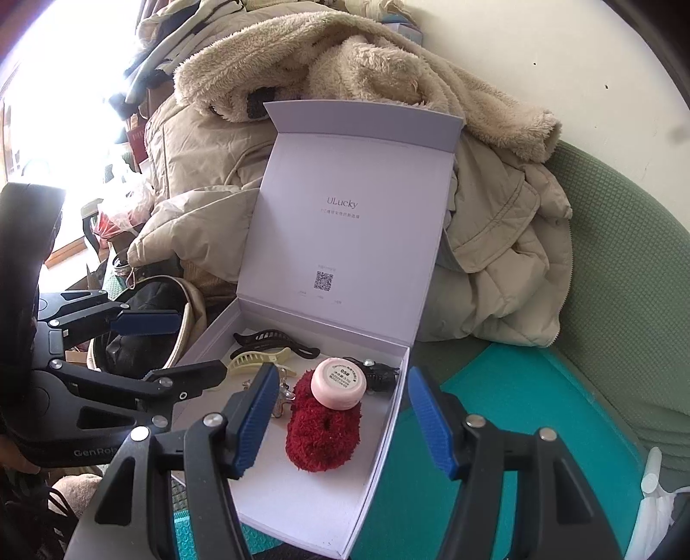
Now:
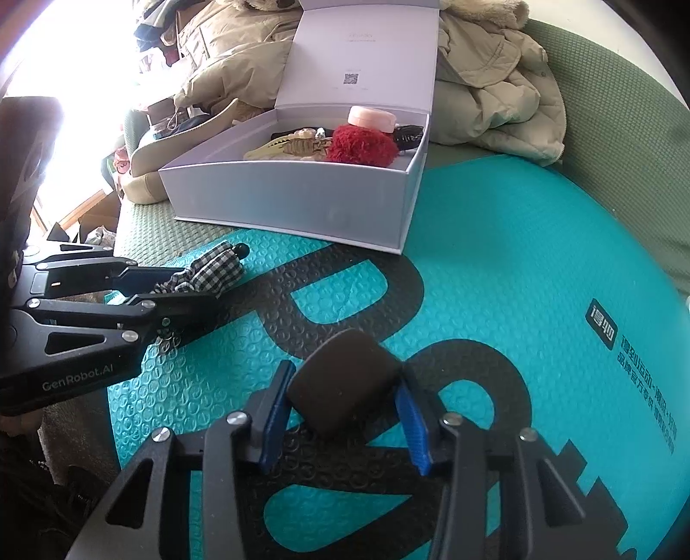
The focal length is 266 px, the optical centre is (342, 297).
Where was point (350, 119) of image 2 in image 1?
[313, 389]
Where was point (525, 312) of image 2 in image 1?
out of view
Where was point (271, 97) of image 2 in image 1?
[232, 278]
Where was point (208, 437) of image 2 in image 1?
on the gripper
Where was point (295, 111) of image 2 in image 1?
[259, 308]
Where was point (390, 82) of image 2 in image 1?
[370, 296]
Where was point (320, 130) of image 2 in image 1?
[281, 382]
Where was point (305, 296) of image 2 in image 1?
out of view
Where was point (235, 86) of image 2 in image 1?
[191, 258]
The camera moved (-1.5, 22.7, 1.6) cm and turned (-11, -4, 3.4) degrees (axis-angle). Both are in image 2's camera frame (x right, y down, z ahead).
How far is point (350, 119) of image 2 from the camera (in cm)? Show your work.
Same point in image 1: (313, 389)
Lens distortion: too large to triangulate
Depth ≈ 23.1 cm
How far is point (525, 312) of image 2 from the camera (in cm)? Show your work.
Same point in image 1: out of view, so can't triangulate
Depth ≈ 14.7 cm
